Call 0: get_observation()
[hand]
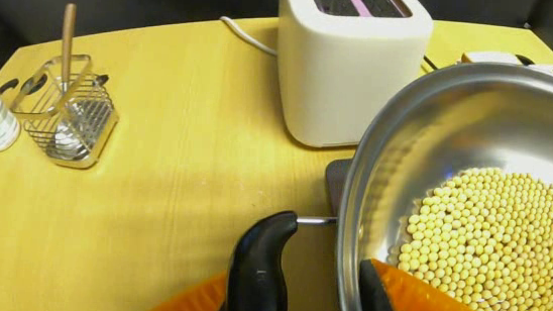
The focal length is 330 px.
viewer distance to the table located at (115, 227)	11.4 inches
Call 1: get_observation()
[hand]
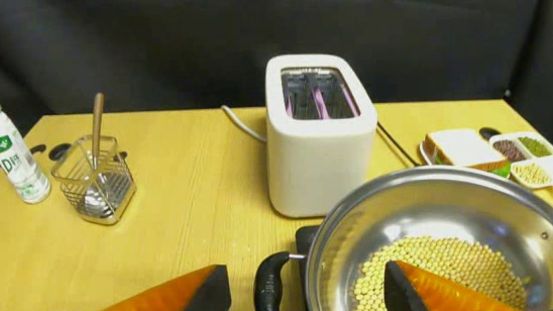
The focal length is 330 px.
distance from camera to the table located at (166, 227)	16.4 inches
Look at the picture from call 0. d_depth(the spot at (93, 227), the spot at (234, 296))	7.0 inches
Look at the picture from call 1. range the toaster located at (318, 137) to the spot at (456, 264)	8.3 inches
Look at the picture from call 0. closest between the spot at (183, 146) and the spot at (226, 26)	the spot at (183, 146)
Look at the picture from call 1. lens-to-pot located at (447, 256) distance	11.4 inches
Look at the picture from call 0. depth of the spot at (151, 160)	13.5 inches
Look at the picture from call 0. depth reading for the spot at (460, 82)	6.8 inches
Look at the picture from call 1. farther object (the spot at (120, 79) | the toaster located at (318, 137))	the spot at (120, 79)
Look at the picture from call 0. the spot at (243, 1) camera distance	23.2 inches
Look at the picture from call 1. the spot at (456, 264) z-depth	11.0 inches
